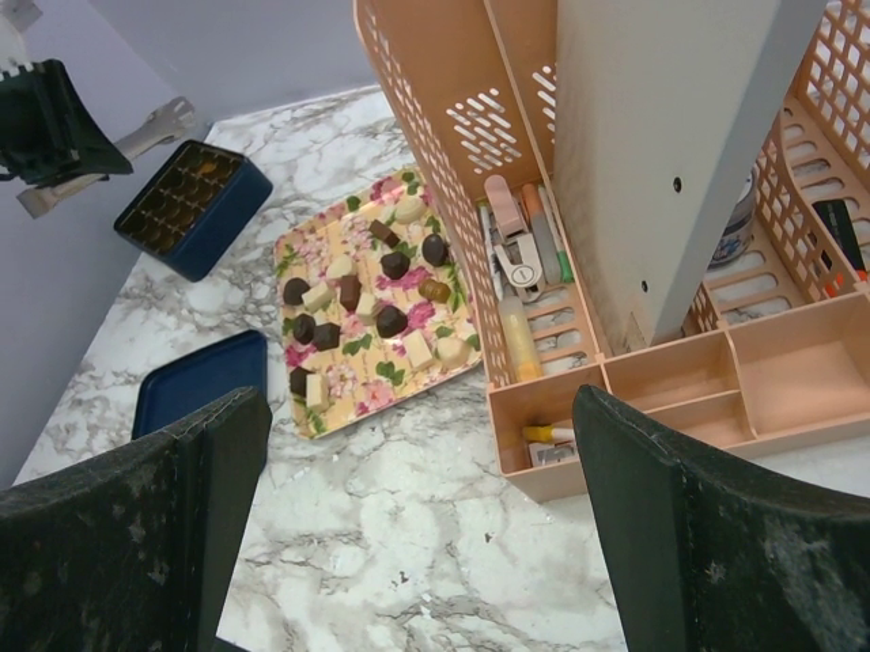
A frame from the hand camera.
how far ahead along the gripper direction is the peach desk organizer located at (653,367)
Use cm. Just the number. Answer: 13.8
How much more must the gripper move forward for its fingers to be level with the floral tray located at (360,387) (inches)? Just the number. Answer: 8.7
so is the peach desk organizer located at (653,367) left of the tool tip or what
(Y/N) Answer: N.
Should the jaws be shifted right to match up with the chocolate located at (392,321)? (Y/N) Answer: N.
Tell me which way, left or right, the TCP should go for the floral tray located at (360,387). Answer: left
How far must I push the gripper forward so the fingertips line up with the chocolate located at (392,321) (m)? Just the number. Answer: 0.274
